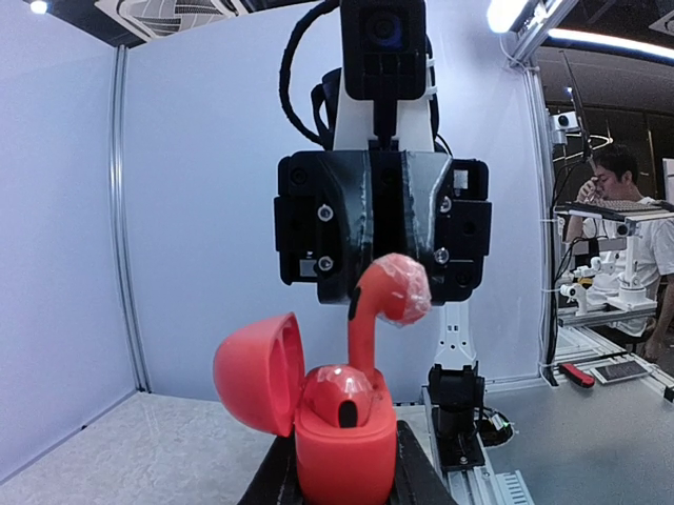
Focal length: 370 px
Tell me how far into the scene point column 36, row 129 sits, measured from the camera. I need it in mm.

approximately 572mm

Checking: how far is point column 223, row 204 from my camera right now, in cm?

approximately 81.9cm

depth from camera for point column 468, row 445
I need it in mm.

approximately 527mm

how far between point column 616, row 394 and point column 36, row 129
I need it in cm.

approximately 133.7cm

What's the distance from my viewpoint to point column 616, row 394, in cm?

approximately 58.6cm

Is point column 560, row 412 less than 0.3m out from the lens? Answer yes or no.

no

